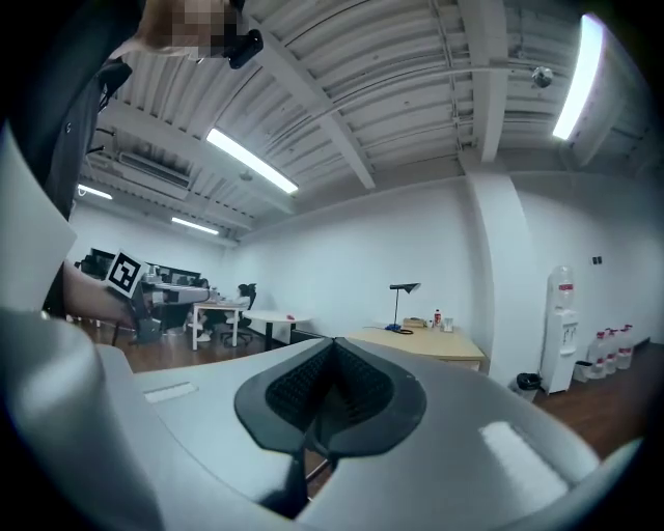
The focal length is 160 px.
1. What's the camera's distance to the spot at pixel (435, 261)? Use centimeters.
Roughly 174.5 centimeters.
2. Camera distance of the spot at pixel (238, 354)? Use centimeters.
Roughly 211.2 centimeters.
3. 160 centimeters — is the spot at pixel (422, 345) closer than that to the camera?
Yes.
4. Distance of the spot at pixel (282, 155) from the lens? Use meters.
Roughly 2.062 meters.
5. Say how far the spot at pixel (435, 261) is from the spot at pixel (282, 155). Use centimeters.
Roughly 262.5 centimeters.
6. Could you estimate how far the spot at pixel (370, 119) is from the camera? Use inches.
Roughly 57.8 inches.
